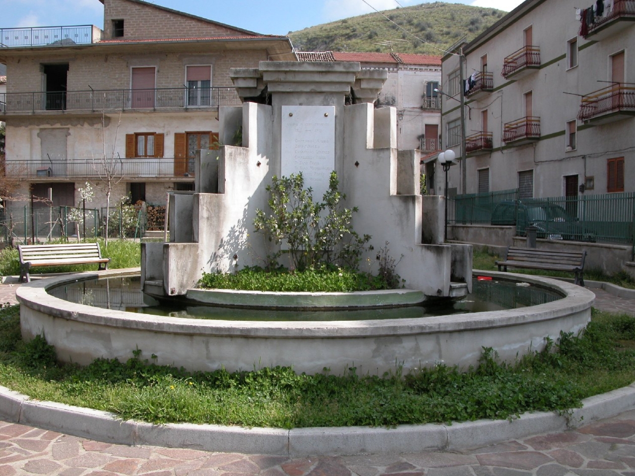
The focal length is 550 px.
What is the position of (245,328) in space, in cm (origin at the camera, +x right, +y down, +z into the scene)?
(-60, 76, 462)

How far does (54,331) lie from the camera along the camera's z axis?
5496mm

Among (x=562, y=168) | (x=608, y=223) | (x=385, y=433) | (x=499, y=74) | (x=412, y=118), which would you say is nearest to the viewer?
(x=385, y=433)

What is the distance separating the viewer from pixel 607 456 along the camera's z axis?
13.1 ft

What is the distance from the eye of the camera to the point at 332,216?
677 centimetres

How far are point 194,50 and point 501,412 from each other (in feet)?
103

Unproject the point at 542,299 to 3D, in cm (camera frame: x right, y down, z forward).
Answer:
(295, 81, 725)

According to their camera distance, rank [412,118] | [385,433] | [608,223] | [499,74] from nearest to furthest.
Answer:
[385,433], [608,223], [499,74], [412,118]

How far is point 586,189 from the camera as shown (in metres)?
23.8

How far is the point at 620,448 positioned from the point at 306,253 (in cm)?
391

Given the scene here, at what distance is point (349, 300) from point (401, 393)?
1.89 meters

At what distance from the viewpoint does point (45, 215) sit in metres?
29.2

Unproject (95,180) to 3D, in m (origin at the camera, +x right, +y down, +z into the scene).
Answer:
(-13.01, -3.37, 32.44)

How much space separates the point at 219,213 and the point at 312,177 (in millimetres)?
1307

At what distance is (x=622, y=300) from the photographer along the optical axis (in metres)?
11.2

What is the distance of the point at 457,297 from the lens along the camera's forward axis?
22.3 feet

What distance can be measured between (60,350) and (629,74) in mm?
22530

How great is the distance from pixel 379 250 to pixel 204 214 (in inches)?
87.1

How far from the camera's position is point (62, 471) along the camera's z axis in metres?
3.72

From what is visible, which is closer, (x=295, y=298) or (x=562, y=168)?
(x=295, y=298)

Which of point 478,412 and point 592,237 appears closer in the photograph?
point 478,412

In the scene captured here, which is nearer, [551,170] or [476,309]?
[476,309]

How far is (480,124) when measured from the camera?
3431 cm
